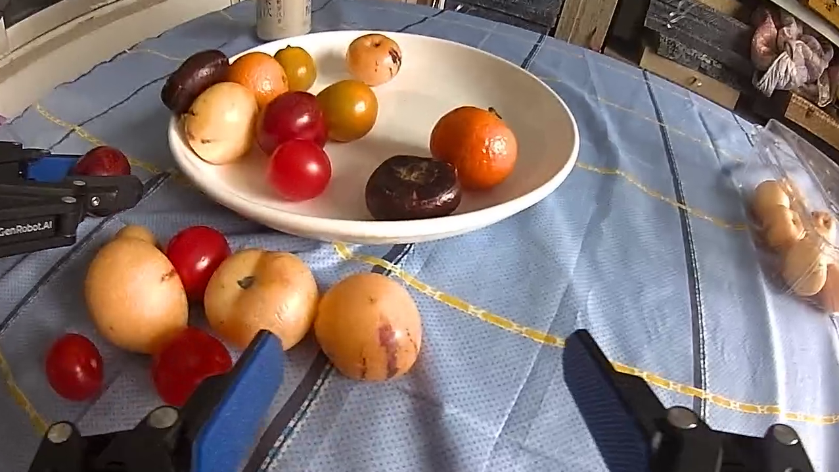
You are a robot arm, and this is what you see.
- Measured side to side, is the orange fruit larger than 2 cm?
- yes
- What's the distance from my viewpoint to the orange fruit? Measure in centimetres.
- The depth is 13.1 cm.
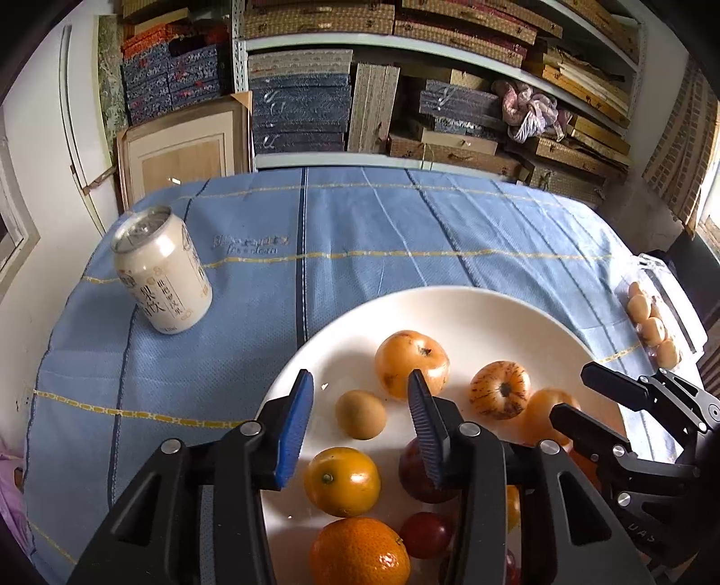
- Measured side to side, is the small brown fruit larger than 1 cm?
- yes
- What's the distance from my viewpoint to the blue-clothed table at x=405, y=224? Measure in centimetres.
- The depth is 30.8 cm.
